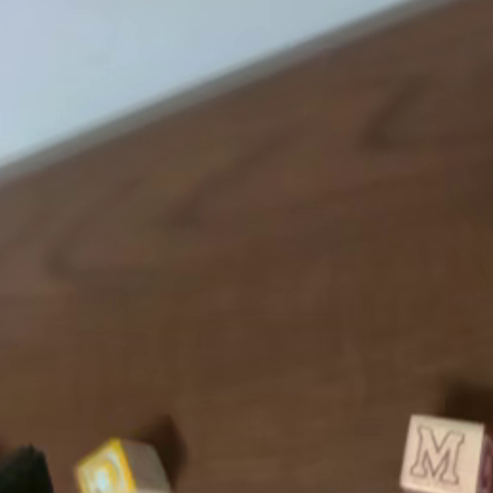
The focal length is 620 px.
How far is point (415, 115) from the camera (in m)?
0.35
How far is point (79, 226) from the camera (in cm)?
43.9
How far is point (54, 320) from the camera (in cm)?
41.2
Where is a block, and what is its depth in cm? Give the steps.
Position in the image: (448, 448)
Edges: (406, 454), (492, 468)
Apparent size = √((492 − 406)² + (468 − 454)²) = 87 px
Real size ≈ 3.4 cm
Depth = focal length × real size / apparent size = 620 × 3.4 / 87 = 24.2 cm
